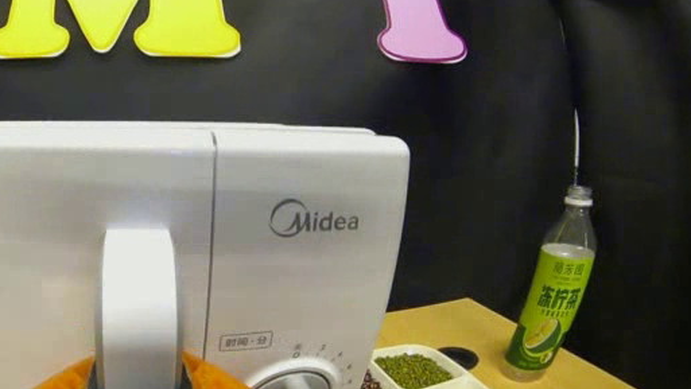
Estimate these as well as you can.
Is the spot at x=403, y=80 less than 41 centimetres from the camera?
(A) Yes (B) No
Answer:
B
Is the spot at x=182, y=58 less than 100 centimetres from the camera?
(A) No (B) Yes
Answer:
B
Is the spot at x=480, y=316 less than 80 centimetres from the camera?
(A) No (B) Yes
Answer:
B
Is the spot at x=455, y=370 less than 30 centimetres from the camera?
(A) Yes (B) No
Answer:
B
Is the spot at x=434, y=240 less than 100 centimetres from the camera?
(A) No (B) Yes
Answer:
B
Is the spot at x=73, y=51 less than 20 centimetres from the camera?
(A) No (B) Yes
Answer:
A
